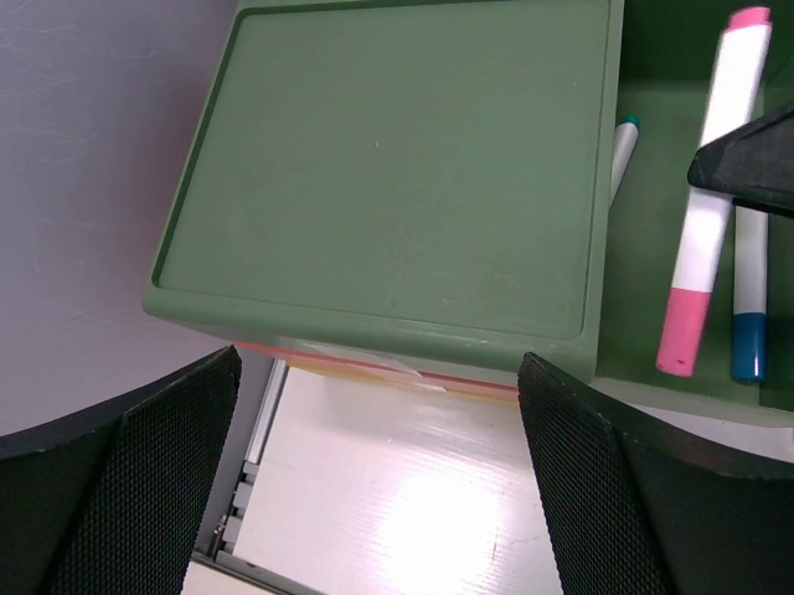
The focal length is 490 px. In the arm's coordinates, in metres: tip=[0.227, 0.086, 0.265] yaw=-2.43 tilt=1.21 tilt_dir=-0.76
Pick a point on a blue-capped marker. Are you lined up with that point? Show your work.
Blue-capped marker: at (748, 310)
Going straight down, the gripper lands at: (472, 421)
Offset right in the image ~ 0.146 m
Offset up in the image ~ 0.038 m
Image right, in the arm's axes = (cos(yaw), sin(yaw)) = (cos(-2.43), sin(-2.43)) = (-0.757, -0.653)
Image up, in the arm's axes = (-sin(yaw), cos(yaw)) = (0.653, -0.757)
Move = offset right * image right + offset up * image up = 0.146 * (-0.757, -0.653) + 0.038 * (0.653, -0.757) = (-0.086, -0.124) m
New position = tip + move = (0.227, 0.086) + (-0.086, -0.124) = (0.141, -0.038) m
Length of the move = sqrt((-0.086)**2 + (-0.124)**2) = 0.151 m
Lined up (within 0.02 m)? 0.151 >= 0.02, so no
